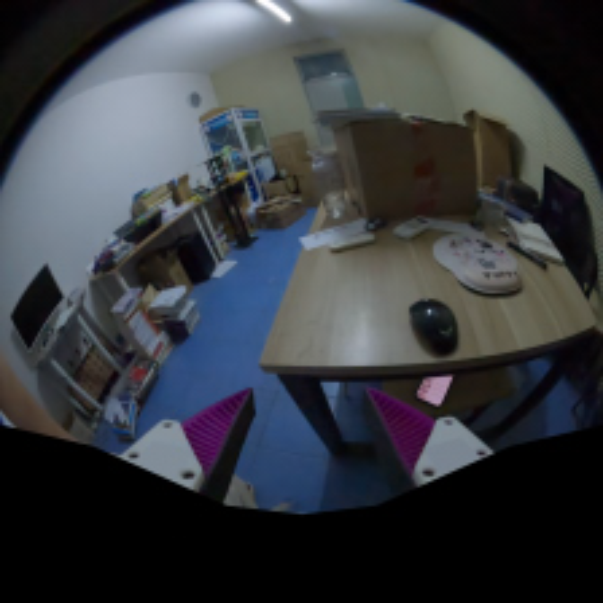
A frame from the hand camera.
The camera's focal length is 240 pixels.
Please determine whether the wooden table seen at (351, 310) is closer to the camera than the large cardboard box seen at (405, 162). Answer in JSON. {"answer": true}
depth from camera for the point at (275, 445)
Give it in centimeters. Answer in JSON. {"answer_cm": 87.9}
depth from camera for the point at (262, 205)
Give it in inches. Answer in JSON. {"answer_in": 114.8}
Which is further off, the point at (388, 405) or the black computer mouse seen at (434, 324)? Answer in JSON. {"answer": "black computer mouse seen at (434, 324)"}
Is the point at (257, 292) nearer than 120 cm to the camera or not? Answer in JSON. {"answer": false}
